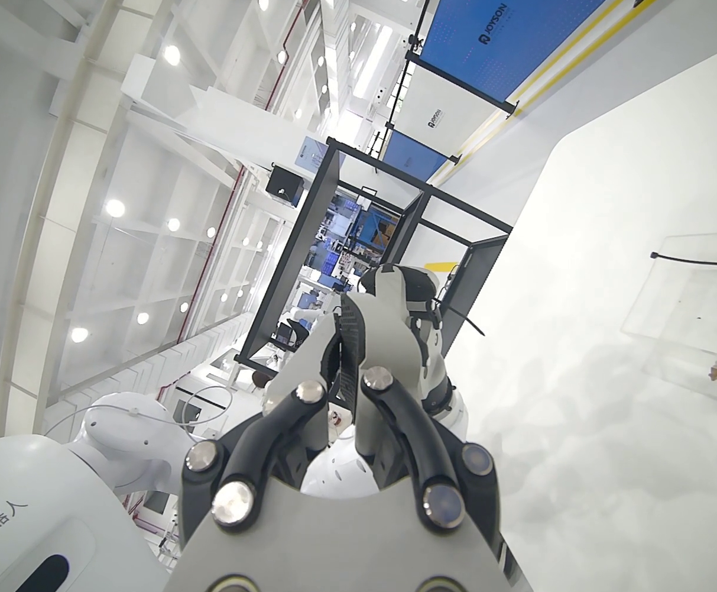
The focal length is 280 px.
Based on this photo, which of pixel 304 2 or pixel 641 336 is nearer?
pixel 641 336

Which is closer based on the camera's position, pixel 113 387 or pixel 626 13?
pixel 626 13

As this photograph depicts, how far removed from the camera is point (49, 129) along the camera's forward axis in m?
1.766

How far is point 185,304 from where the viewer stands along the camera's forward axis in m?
4.272

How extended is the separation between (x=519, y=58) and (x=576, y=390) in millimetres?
3051

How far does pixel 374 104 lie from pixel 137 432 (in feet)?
19.509

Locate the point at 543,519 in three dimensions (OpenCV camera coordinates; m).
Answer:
(0.185, 0.224, 0.279)

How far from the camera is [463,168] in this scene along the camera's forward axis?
3.672 meters

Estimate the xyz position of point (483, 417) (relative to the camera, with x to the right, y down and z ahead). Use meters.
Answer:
(0.186, 0.184, 0.433)

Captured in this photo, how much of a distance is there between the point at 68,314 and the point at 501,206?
391.7 centimetres

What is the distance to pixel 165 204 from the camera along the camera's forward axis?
3147 millimetres

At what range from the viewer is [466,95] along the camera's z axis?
2.945 m

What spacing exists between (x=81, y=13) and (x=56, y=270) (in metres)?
1.825

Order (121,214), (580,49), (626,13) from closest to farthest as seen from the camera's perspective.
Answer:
(626,13) < (580,49) < (121,214)

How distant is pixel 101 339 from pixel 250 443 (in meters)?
4.040

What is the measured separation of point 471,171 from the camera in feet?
10.848

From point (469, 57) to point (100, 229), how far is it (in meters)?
3.699

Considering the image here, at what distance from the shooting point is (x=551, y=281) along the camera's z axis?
1.365ft

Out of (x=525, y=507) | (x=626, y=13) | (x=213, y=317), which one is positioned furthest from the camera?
(x=213, y=317)

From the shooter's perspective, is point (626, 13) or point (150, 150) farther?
point (150, 150)

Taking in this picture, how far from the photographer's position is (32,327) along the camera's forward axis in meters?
1.947

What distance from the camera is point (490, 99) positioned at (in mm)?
2731

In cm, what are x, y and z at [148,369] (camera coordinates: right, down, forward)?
(-263.0, 93.3, 343.7)
